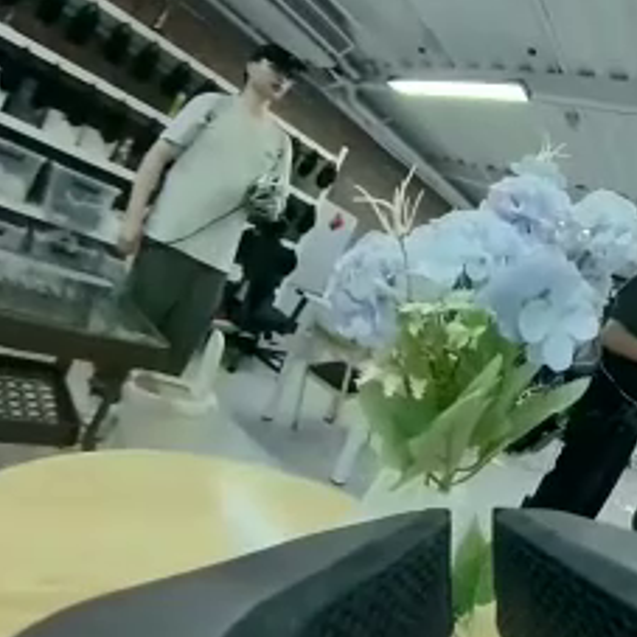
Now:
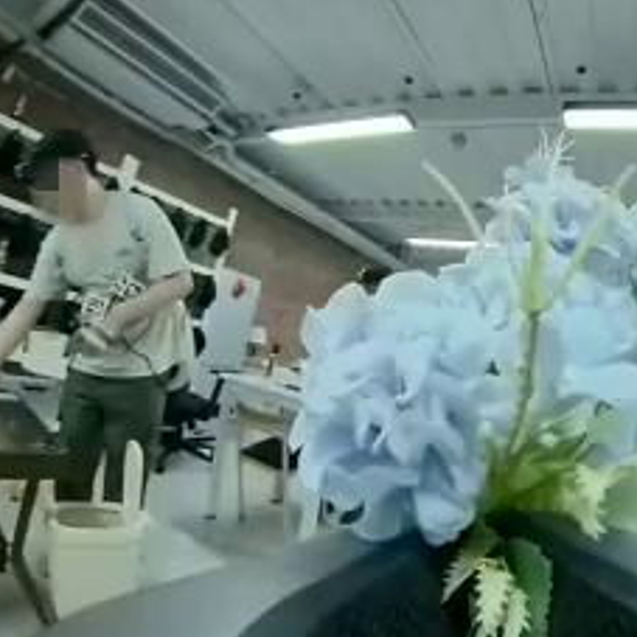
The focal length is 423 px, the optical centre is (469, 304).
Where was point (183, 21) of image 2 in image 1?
out of view
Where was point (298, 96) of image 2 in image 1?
[423, 51]
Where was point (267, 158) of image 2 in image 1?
[385, 105]
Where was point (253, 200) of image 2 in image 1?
[365, 142]
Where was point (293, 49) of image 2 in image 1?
[425, 5]
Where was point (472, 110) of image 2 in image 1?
[590, 92]
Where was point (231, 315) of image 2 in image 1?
[325, 244]
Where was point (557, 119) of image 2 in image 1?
out of view
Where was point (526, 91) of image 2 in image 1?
out of view
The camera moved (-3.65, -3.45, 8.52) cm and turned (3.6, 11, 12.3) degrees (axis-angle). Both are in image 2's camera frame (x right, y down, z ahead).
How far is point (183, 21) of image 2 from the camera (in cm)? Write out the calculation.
Same point in image 1: out of view, so can't triangulate
Estimated depth ≈ 219.2 cm
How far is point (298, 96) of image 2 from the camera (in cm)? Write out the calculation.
Same point in image 1: (423, 51)
Lens distortion: too large to triangulate
Estimated depth ≈ 305.5 cm
